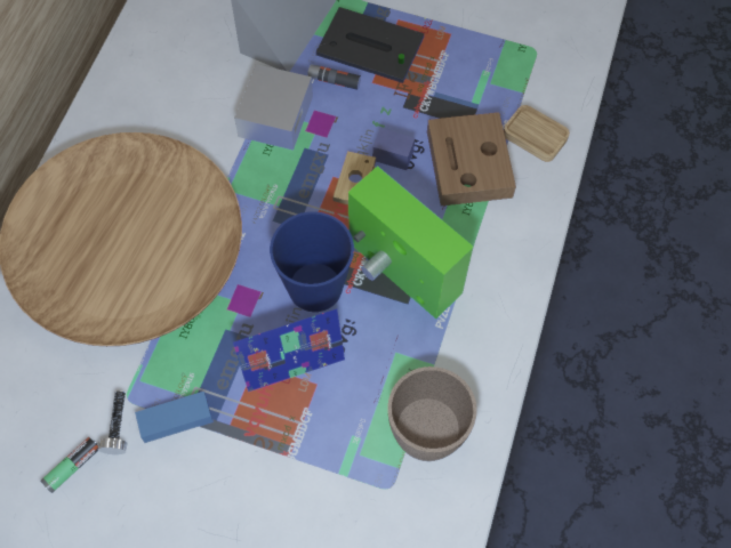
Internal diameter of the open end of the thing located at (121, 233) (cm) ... 27
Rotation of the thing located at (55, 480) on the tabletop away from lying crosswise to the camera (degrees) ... 47
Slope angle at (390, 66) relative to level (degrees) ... 0
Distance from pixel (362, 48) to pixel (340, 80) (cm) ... 6
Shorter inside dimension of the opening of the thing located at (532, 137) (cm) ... 4
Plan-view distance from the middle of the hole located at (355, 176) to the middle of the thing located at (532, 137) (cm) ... 23
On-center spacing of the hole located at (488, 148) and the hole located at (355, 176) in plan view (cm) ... 16
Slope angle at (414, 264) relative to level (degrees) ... 90
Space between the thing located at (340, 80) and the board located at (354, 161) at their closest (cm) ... 9
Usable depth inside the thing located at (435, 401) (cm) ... 7
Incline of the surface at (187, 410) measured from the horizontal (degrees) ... 0
